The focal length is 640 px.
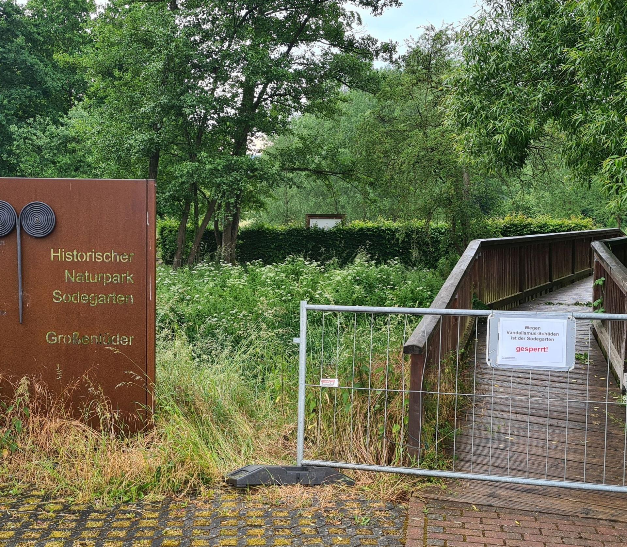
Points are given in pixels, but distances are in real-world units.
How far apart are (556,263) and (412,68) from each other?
8.28 metres

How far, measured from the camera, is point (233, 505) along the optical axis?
14.3ft

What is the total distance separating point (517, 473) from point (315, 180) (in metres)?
24.5

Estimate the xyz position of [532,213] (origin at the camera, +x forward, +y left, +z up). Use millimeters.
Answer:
(42875, -14575, 3973)

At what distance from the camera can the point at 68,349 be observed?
18.0 feet

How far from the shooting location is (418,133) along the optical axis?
18.5 meters

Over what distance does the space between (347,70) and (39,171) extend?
55.9 feet

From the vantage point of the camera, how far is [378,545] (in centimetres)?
380

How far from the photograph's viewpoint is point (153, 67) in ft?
67.4

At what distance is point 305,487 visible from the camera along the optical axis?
15.3ft

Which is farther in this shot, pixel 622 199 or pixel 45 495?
pixel 622 199

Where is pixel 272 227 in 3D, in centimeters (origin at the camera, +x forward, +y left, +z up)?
(2938, 187, 210)

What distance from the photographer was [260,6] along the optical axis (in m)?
22.8

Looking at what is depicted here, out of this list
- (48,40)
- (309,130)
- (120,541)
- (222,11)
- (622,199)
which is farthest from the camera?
(48,40)

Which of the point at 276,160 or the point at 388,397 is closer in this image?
the point at 388,397

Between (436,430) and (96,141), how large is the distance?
2076 cm

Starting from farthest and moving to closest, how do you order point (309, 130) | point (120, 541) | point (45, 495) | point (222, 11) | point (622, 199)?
point (309, 130)
point (222, 11)
point (622, 199)
point (45, 495)
point (120, 541)

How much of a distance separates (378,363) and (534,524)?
1987mm

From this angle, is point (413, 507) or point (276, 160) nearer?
point (413, 507)

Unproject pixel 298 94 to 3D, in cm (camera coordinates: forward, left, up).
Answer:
(2377, 54, 661)

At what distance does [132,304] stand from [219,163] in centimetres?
1641

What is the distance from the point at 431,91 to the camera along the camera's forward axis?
19141mm

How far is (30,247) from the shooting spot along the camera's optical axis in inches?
215
